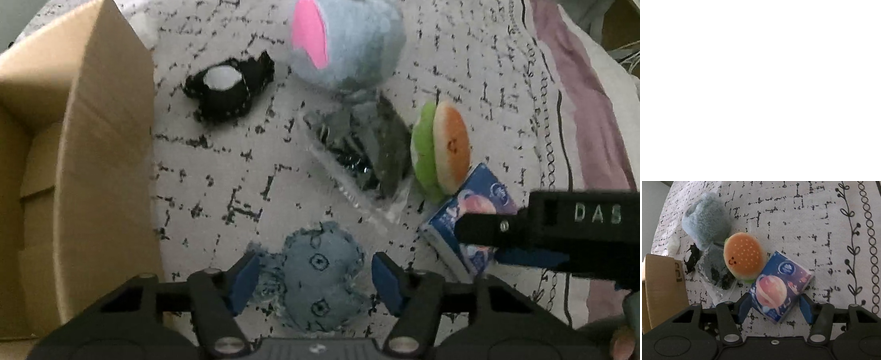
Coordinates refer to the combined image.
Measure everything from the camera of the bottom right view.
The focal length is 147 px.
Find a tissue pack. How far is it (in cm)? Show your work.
Location: (780, 286)
Opposite edges: (760, 313), (795, 262)
Size in pixels = √((795 - 760)² + (313 - 262)²) = 62 px
Actual size ≈ 6.8 cm
Depth = focal length · actual size / size in pixels = 147 · 6.8 / 62 = 16.1 cm
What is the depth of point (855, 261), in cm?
14.4
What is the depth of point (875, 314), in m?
0.123
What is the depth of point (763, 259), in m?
0.172
